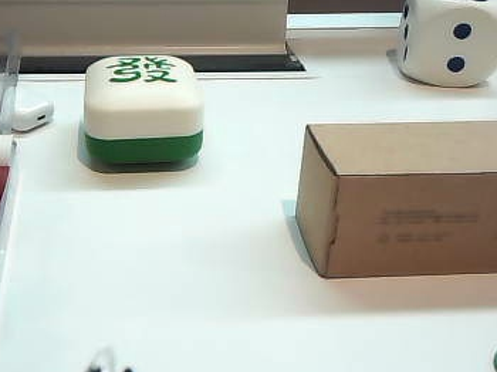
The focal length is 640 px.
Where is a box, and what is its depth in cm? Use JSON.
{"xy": [489, 195], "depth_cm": 34.9}
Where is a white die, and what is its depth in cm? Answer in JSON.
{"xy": [453, 29], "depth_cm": 59.3}
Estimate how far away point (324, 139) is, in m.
0.375
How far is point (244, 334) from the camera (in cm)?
32.6
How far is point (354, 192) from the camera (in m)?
0.343
